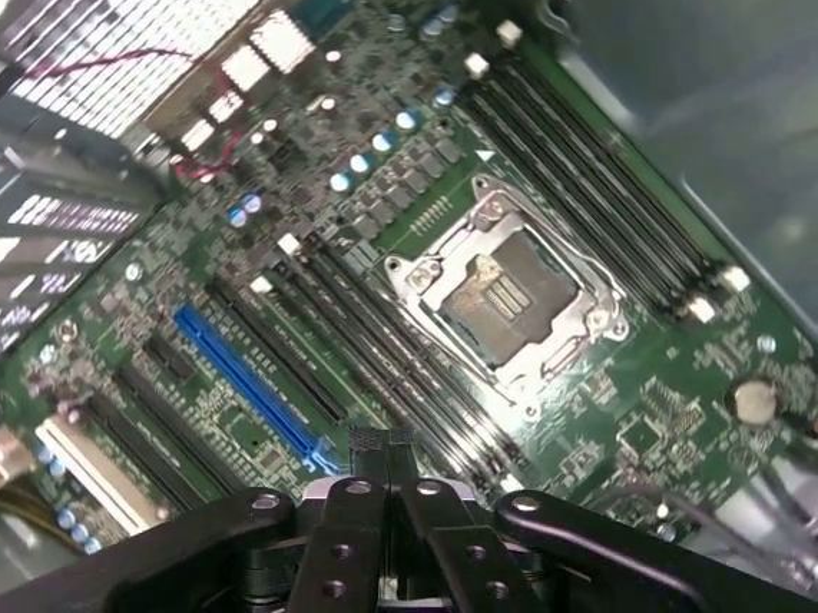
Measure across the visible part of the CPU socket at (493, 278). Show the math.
Real size: about 8.3 cm
Endpoints: (446, 232), (573, 358)
Size in pixels = sqrt((573 - 446)^2 + (358 - 232)^2) = 179 px
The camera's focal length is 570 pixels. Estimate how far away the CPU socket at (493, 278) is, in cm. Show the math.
Distance from the camera = focal length * real size / size in pixels = 570 * 8.3 / 179 = 26.4 cm
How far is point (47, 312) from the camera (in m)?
0.269
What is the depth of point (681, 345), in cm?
26.4
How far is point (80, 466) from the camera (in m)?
0.260
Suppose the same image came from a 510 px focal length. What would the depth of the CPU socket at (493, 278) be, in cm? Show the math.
Distance from the camera = focal length * real size / size in pixels = 510 * 8.3 / 179 = 23.6 cm
